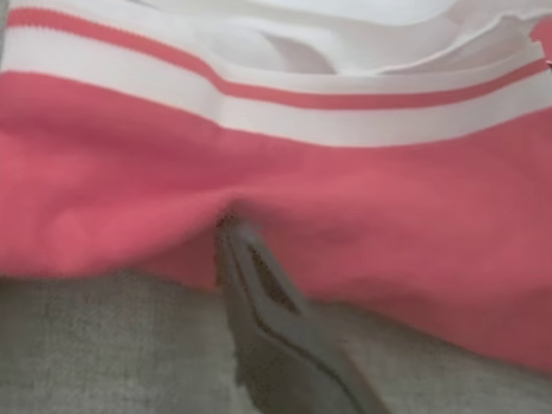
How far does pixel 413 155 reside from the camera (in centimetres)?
14.4

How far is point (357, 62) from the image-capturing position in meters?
0.14

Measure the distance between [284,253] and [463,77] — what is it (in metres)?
0.07

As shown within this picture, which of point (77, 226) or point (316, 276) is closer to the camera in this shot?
point (77, 226)

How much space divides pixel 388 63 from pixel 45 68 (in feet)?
0.28

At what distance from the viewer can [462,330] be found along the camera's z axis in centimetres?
13.9

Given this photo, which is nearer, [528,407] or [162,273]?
[162,273]

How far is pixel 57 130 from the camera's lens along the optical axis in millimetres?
92

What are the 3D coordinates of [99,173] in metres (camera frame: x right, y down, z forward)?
(-0.030, -0.006, 0.096)

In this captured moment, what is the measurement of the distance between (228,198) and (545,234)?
8.3 cm

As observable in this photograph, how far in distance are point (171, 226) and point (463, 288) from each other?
63mm

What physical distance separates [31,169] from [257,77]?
57mm

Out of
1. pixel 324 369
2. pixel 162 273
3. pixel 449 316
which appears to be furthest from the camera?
pixel 449 316

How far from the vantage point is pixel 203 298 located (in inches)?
4.51

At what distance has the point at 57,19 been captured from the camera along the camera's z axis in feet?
0.31

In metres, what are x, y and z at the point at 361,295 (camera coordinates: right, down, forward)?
(0.016, 0.017, 0.124)

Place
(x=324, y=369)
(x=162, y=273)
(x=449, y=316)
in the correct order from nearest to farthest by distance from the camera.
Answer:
1. (x=324, y=369)
2. (x=162, y=273)
3. (x=449, y=316)

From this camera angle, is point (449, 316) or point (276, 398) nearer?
point (276, 398)

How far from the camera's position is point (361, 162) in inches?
5.22

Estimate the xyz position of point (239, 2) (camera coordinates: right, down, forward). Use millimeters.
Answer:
(-8, -47, 136)

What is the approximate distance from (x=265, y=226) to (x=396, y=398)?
0.05m

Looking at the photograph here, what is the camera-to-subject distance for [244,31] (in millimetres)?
134

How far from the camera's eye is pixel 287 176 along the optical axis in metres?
0.12
